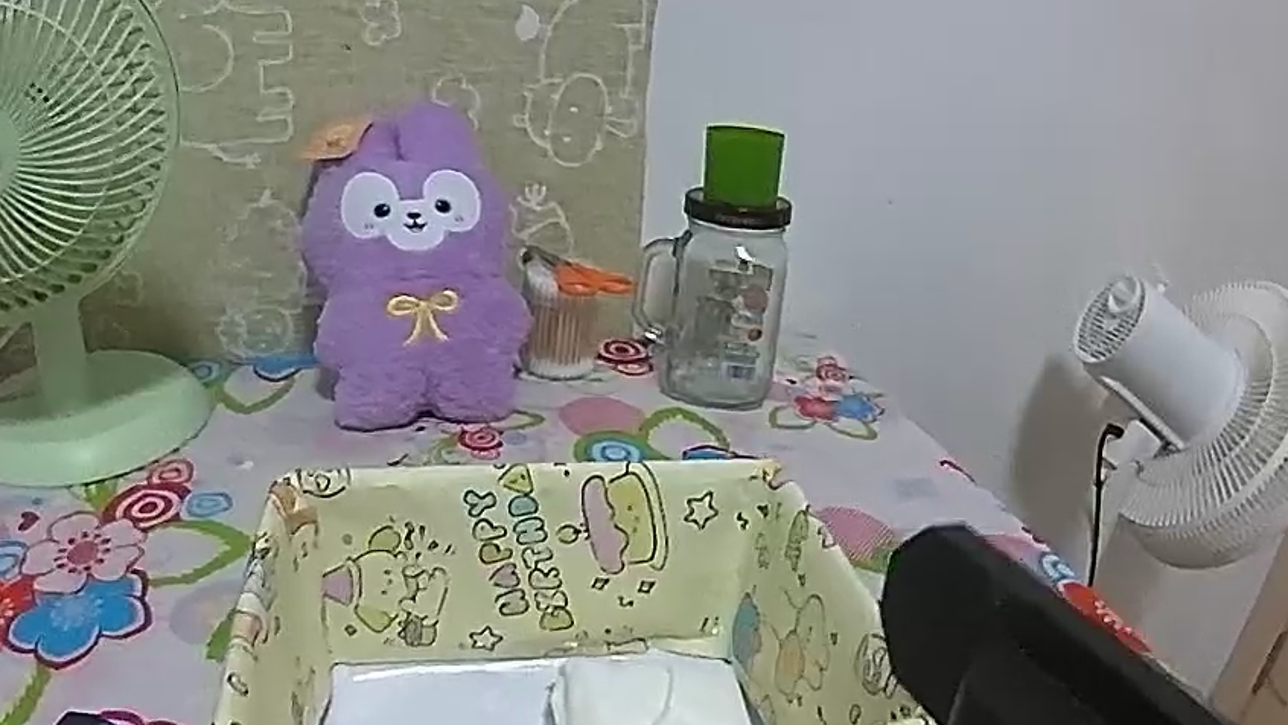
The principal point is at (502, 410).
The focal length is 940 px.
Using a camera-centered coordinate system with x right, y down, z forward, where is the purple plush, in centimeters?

[-7.3, -14.1, 57.5]

